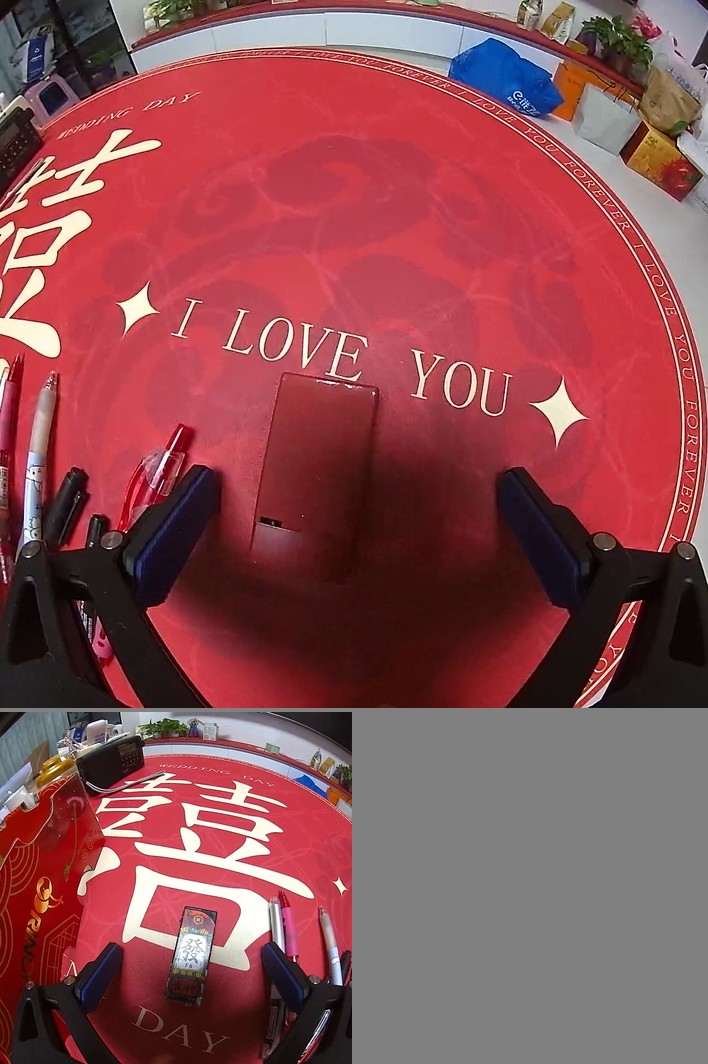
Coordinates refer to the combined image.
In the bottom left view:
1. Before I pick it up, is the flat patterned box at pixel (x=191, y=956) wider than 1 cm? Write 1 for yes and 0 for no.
1
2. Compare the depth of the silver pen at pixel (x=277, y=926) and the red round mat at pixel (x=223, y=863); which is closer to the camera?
Closer: the silver pen
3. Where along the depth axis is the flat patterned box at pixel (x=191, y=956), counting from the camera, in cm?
I'd estimate 10.2 cm.
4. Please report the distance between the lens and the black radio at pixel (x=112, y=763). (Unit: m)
Somewhere near 0.211 m.
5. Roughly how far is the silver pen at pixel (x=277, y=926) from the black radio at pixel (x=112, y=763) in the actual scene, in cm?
Roughly 36.1 cm in a straight line.
